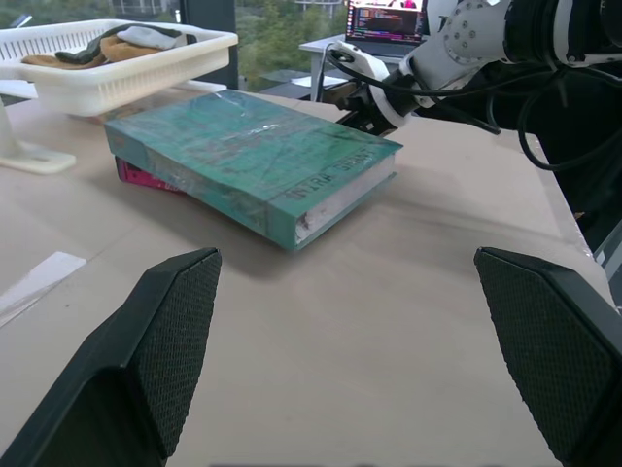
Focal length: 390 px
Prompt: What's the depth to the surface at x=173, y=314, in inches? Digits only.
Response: 2.8

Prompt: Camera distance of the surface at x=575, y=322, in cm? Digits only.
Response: 6.4

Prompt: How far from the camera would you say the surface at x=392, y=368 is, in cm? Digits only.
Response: 21.7

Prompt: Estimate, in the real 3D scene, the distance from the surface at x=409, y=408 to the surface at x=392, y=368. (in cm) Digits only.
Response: 2.5

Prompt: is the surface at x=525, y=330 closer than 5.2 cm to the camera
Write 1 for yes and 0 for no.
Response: 0

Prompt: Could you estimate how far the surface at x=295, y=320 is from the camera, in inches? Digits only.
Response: 9.6

